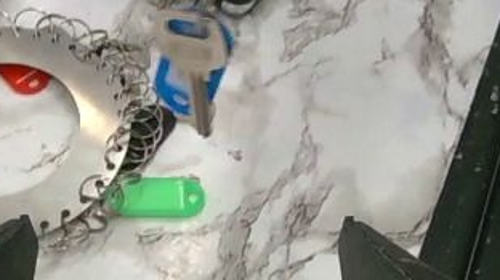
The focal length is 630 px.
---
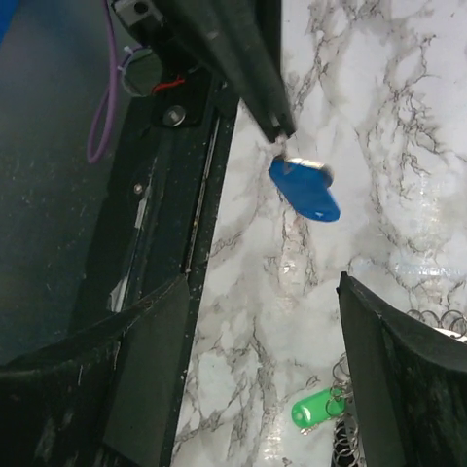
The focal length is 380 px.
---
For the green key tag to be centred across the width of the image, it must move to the left.
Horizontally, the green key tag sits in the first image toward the left.
